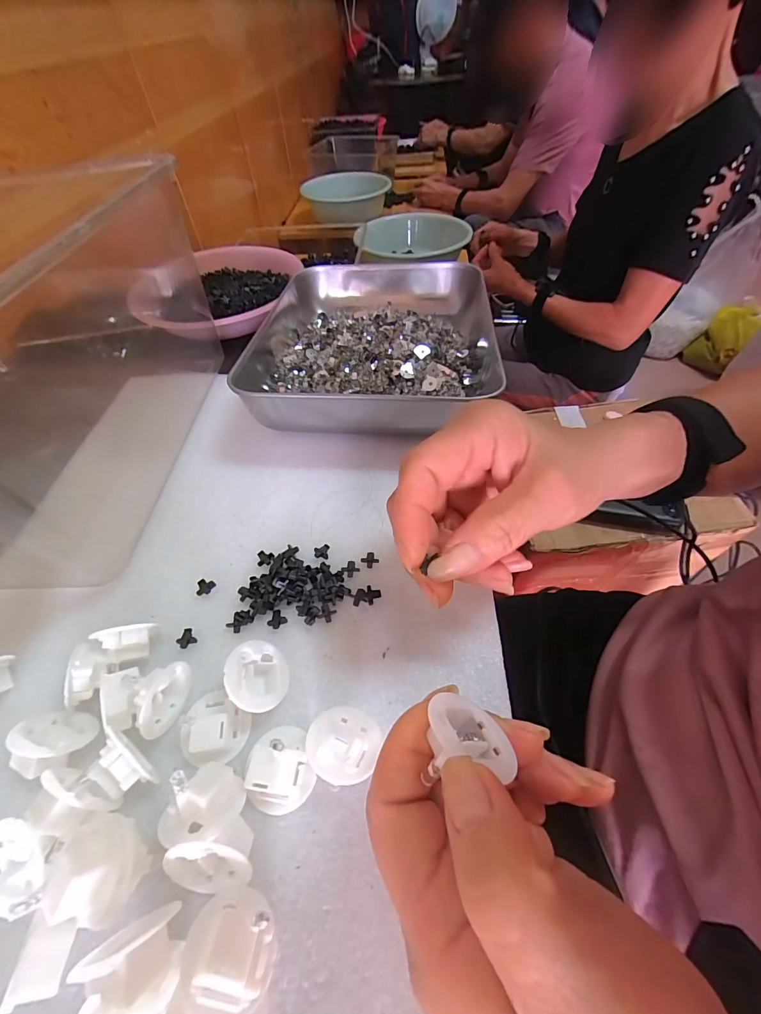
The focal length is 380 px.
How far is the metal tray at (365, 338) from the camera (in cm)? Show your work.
Opposite edges: (227, 380), (505, 380)
Physical size ≈ 25.4 cm
Size in pixels = 505 − 227 = 278 px
Depth = focal length × physical size / size in pixels = 380 × 25.4 / 278 = 34.7 cm
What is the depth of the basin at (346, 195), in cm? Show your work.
Opposite edges: (300, 189), (390, 189)
Physical size ≈ 32.6 cm
Size in pixels = 390 − 300 = 90 px
Depth = focal length × physical size / size in pixels = 380 × 32.6 / 90 = 137.6 cm
